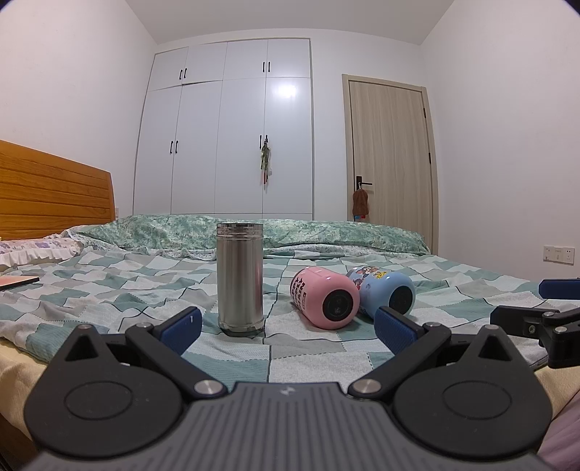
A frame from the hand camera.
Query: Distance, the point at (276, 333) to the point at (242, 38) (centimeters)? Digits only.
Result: 297.2
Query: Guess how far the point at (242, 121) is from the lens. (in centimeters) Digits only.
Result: 227.4
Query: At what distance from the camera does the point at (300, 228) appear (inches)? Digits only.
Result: 46.8
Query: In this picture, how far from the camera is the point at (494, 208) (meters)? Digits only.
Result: 1.562
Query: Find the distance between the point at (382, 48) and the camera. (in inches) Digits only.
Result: 88.2
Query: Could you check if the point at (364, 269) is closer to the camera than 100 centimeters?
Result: yes
